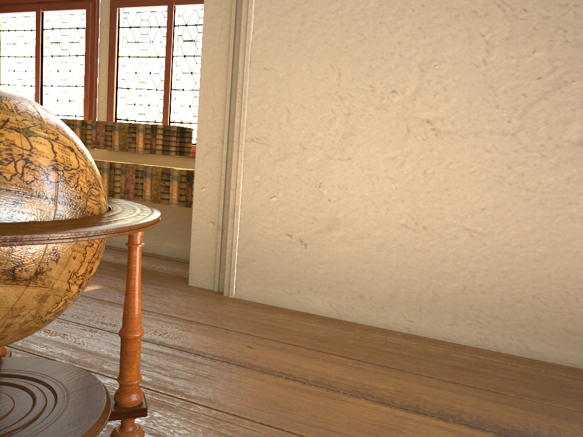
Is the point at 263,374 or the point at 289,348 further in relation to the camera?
the point at 289,348

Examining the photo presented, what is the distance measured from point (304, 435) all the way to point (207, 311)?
5.91 feet

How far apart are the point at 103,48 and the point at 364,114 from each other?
12.0 feet

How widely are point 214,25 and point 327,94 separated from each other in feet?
4.04

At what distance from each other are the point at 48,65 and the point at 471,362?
5814 mm

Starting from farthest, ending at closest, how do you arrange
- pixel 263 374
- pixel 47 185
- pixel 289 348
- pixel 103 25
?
pixel 103 25, pixel 289 348, pixel 263 374, pixel 47 185

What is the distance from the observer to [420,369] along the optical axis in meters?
3.11

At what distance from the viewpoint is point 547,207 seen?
10.9ft

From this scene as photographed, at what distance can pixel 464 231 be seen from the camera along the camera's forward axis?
355 centimetres

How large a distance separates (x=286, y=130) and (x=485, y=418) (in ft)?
8.14

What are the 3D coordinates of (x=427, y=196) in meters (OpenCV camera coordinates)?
(0.98, -0.23, 3.62)

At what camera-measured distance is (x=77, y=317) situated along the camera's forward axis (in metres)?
3.52

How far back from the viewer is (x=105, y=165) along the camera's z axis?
5180mm

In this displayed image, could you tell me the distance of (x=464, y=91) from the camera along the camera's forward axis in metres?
3.46

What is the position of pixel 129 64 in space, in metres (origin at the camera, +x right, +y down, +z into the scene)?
(-1.83, -1.86, 5.71)

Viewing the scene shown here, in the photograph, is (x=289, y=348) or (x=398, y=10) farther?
(x=398, y=10)

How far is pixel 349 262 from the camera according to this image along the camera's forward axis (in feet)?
12.8

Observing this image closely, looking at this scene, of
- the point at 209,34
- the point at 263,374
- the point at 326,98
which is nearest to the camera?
the point at 263,374

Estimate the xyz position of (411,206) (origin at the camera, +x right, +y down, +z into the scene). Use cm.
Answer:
(87, -16, 367)

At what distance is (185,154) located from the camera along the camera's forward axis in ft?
16.8

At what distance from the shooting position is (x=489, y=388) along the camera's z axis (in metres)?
2.91

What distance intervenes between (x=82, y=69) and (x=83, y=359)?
4.30m

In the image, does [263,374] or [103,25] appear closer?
[263,374]
